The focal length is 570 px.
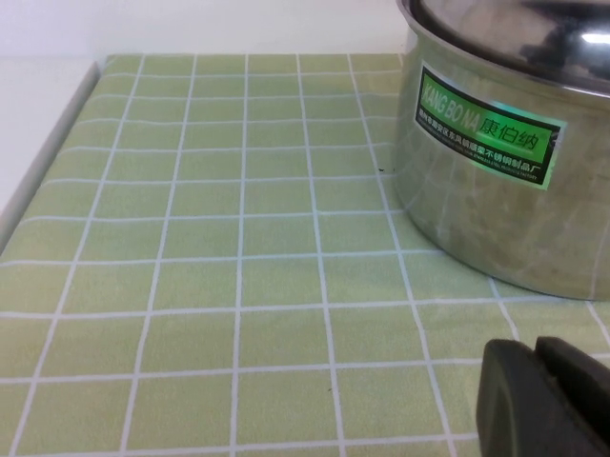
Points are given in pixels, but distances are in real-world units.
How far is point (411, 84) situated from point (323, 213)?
0.348ft

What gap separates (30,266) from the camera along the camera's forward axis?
1.157ft

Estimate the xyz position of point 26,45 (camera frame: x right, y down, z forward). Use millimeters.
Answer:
(-267, -186, 563)

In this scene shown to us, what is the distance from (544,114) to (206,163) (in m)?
0.255

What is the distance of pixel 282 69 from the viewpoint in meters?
0.562

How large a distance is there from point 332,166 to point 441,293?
145 mm

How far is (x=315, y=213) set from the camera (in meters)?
0.394

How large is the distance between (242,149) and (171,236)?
0.371 feet

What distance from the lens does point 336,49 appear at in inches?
22.90

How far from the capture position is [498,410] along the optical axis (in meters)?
0.099

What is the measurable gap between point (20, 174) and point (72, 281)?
4.80 inches

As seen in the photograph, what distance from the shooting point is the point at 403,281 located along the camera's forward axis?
1.134 ft

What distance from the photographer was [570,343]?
312 mm

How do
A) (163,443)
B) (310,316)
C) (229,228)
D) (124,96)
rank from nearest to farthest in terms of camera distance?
1. (163,443)
2. (310,316)
3. (229,228)
4. (124,96)

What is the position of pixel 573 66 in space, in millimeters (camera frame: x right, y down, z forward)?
(116, -73, 247)

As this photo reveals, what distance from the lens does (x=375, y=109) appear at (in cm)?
50.3

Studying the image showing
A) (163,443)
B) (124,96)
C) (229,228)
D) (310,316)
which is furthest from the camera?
(124,96)

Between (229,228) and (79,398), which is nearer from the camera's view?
(79,398)

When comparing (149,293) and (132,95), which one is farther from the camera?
(132,95)

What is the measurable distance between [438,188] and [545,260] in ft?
0.230

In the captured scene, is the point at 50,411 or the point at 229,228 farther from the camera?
the point at 229,228

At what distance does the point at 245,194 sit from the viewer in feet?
1.346

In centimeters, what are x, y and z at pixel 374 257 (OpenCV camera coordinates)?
(4.6, 1.3, 36.1)
